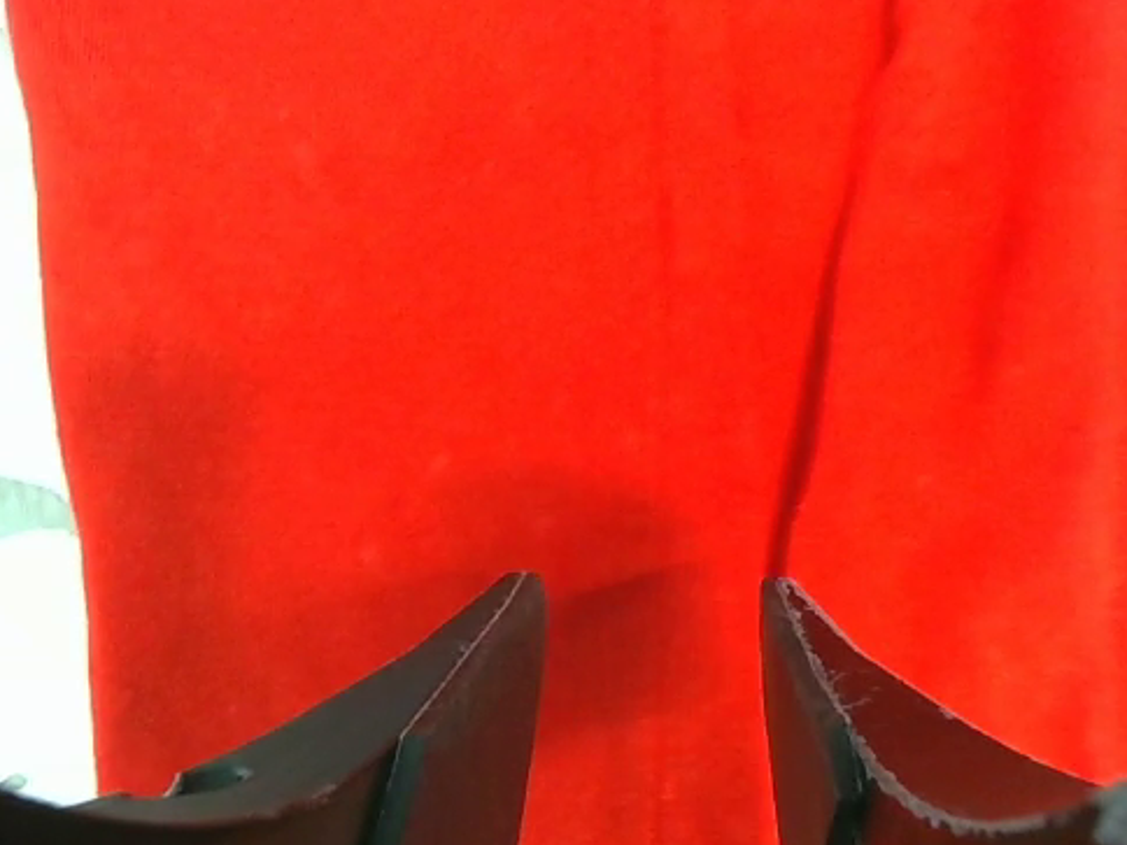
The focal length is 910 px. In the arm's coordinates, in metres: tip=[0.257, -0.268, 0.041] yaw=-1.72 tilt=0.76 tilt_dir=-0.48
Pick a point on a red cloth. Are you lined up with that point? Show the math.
Red cloth: at (459, 194)
Going straight down, the gripper lands at: (612, 554)
Error right in the image ≈ -0.027 m
Error up in the image ≈ 0.066 m
Image right, in the arm's axes = (cos(yaw), sin(yaw)) = (cos(-1.72), sin(-1.72)) = (-0.149, -0.989)
Image up, in the arm's axes = (-sin(yaw), cos(yaw)) = (0.989, -0.149)
Move = error right × image right + error up × image up = -0.027 × (-0.149, -0.989) + 0.066 × (0.989, -0.149) = (0.069, 0.017) m
Goal = tip + move = (0.257, -0.268) + (0.069, 0.017) = (0.326, -0.251) m
Length of the move = √(0.069² + 0.017²) = 0.071 m
Lined up (within 0.02 m)? 0.071 ≥ 0.02, so no
